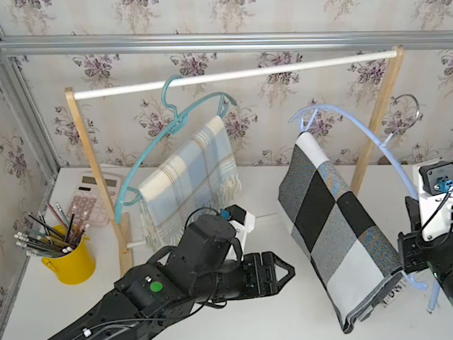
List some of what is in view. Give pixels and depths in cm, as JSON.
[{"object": "teal plastic hanger", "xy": [134, 199], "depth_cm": 80.4}, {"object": "yellow pen cup", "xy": [77, 267], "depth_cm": 92.3}]
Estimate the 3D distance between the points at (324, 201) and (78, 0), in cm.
68.8
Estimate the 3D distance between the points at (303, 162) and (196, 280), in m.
0.320
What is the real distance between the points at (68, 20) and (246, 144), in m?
0.533
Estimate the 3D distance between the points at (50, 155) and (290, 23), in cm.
74.6
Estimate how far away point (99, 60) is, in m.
1.033
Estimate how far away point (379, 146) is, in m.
0.620
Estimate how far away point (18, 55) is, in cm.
99.8
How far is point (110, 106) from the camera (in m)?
1.131
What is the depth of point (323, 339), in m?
0.936
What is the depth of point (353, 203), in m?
0.695
